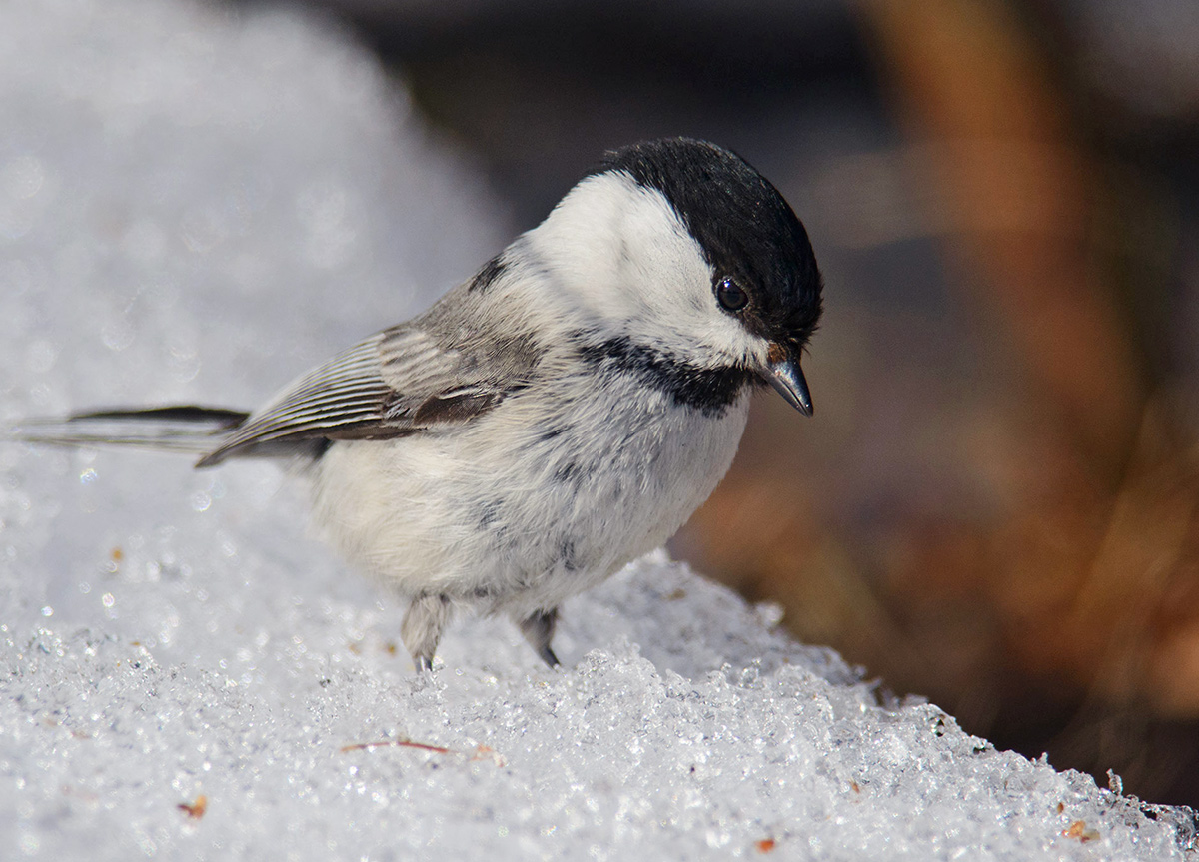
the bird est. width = 42 mm
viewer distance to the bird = 165 mm
